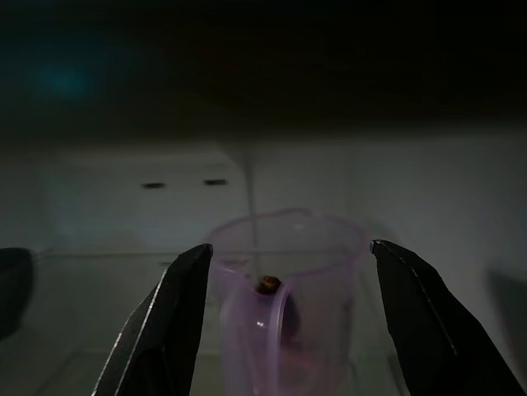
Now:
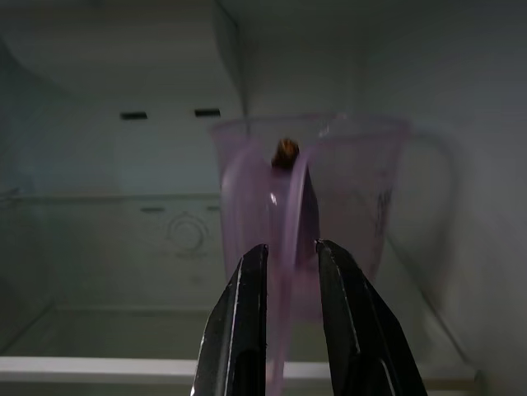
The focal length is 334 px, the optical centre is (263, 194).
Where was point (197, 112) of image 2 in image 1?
[207, 182]
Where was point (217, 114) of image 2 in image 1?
[224, 183]
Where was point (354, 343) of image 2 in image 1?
on the gripper
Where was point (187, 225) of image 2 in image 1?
hidden
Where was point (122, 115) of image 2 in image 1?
[142, 185]
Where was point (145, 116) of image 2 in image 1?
[163, 186]
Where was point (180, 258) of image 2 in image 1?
hidden
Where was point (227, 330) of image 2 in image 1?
on the gripper
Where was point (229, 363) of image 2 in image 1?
on the gripper
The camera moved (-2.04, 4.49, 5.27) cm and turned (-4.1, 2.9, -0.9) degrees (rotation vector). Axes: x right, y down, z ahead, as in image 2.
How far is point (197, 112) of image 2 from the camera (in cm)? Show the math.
In image 1: (207, 182)
Lens distortion: small
Without the rotation = (207, 182) rotated by (4.1, -2.9, 0.9) degrees = (189, 157)
Parallax in y = 157 - 112 = 45 px
Pixels from centre = 157 - 194 = -37 px
Depth = (focal length · move down - pixels from centre · move ahead) / parallax = (334 · 4.49 - (-37) · 5.27) / 45 = (1499.66 - (-194.99)) / 45 = 1694.65 / 45 = 37.7 cm
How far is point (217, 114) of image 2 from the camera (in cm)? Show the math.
In image 1: (224, 183)
Lens distortion: small
Without the rotation = (224, 183) rotated by (4.1, -2.9, 0.9) degrees = (207, 158)
Parallax in y = 158 - 114 = 44 px
Pixels from centre = 158 - 194 = -36 px
Depth = (focal length · move down - pixels from centre · move ahead) / parallax = (334 · 4.49 - (-36) · 5.27) / 44 = (1499.66 - (-189.72)) / 44 = 1689.38 / 44 = 38.4 cm
